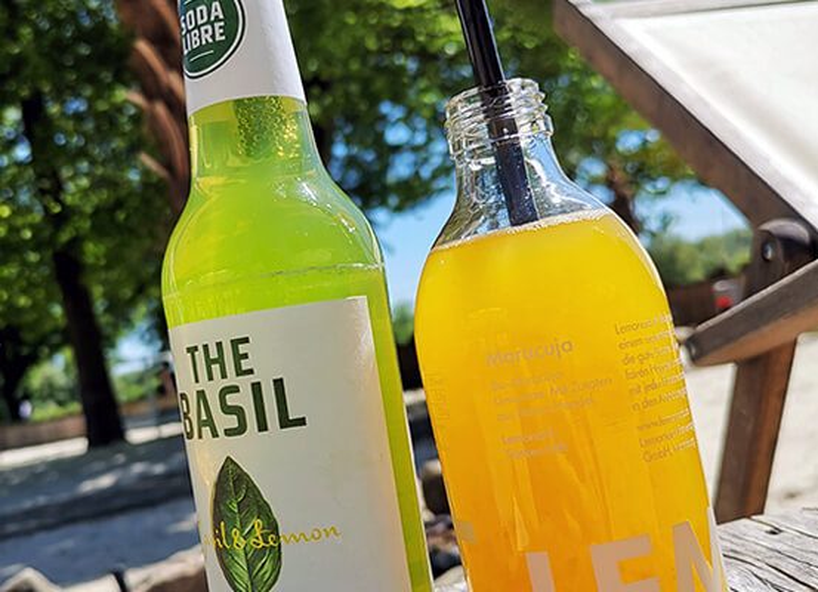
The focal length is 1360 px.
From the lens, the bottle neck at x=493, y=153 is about 35.9 cm away.
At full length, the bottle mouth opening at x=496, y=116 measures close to 2.7 cm.
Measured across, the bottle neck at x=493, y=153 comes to 2.6 cm.
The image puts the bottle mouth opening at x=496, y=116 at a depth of 35.7 cm.
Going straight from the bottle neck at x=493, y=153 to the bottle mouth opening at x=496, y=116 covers 1.0 cm.
